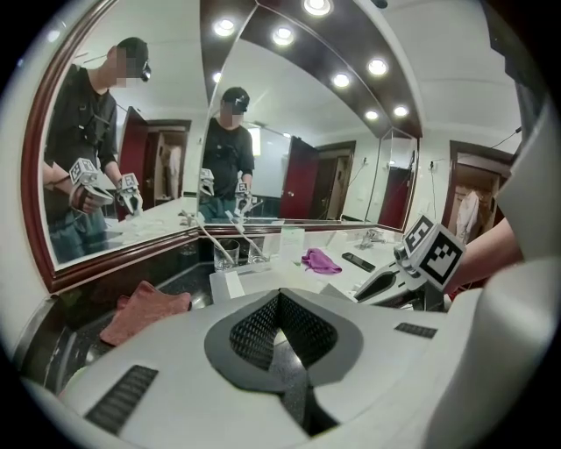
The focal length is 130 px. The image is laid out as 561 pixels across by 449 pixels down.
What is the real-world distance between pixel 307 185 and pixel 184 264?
213.3cm

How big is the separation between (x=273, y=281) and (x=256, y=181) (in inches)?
87.91

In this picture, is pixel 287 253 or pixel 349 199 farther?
pixel 349 199

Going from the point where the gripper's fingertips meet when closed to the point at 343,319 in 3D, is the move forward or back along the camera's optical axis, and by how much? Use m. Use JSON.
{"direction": "back", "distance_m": 0.054}

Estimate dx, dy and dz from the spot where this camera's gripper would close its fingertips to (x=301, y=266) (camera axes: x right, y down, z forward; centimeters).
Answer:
(8.9, 12.0, 38.7)

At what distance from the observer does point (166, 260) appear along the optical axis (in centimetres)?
27.4

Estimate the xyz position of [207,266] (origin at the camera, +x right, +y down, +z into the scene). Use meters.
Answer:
(-0.226, 0.146, 0.394)

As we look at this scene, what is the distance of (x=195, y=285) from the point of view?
0.30 meters

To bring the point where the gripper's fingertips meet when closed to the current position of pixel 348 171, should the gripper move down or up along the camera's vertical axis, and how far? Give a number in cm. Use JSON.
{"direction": "up", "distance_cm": 76.5}

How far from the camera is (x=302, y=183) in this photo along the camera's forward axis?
6.837ft

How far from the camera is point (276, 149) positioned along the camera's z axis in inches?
87.72

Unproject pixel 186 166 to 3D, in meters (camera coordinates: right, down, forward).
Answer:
(-1.211, -0.754, 1.502)

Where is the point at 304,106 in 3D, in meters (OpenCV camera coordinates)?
(0.349, -1.420, 1.297)

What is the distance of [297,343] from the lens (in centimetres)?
7.6

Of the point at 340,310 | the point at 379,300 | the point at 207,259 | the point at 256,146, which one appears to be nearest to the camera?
the point at 340,310

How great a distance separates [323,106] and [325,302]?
74.71 inches

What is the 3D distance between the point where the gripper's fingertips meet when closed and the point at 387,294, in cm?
17.2

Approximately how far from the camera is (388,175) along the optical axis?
1184mm

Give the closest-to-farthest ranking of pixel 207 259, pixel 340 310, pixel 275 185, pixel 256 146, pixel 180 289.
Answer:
pixel 340 310 < pixel 180 289 < pixel 207 259 < pixel 256 146 < pixel 275 185

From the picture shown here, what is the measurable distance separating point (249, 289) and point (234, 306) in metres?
0.23

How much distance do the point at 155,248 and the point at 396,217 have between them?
1820mm

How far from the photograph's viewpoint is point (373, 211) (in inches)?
55.11

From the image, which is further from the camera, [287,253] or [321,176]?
[321,176]

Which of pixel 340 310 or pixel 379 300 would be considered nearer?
pixel 340 310

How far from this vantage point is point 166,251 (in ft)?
0.88

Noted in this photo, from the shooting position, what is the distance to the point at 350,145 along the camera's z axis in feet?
5.23

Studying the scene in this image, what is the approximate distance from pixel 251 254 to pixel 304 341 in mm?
373
